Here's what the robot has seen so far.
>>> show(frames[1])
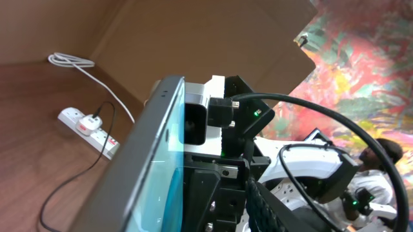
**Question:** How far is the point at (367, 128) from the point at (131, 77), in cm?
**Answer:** 264.4 cm.

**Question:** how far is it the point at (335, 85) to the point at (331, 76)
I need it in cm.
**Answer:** 11.6 cm.

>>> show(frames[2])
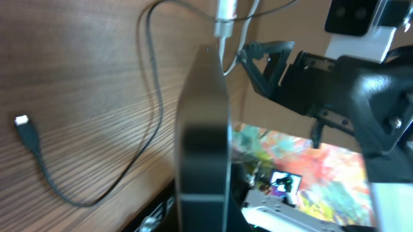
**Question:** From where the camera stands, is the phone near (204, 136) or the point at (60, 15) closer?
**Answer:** The phone near (204, 136).

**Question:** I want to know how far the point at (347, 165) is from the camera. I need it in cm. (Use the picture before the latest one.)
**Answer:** 37.1 cm.

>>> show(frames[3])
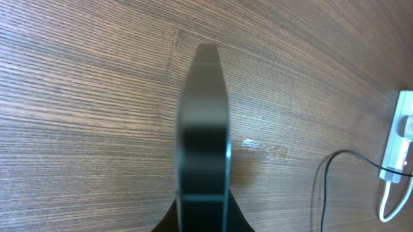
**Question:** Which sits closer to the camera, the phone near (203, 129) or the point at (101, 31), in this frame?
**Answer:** The phone near (203, 129).

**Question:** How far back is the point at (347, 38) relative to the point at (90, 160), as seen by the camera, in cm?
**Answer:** 16.6 cm.

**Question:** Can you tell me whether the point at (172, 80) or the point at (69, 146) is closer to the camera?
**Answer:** The point at (69, 146).

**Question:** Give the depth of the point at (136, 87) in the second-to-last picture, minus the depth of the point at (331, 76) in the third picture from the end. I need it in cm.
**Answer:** -197.0 cm.

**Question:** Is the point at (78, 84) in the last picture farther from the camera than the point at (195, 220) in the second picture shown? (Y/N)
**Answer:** Y.

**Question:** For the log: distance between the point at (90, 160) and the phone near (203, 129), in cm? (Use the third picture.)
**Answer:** 14.5 cm.

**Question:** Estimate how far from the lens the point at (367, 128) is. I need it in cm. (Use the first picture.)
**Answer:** 239.1 cm.

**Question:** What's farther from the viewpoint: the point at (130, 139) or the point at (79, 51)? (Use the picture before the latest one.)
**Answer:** The point at (130, 139).

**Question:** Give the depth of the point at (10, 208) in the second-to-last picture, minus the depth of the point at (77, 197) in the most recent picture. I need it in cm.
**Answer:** 3.0 cm.

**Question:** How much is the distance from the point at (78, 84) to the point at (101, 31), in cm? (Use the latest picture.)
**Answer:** 4.3 cm.

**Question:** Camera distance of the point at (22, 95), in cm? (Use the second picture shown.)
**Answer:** 17.7 cm.

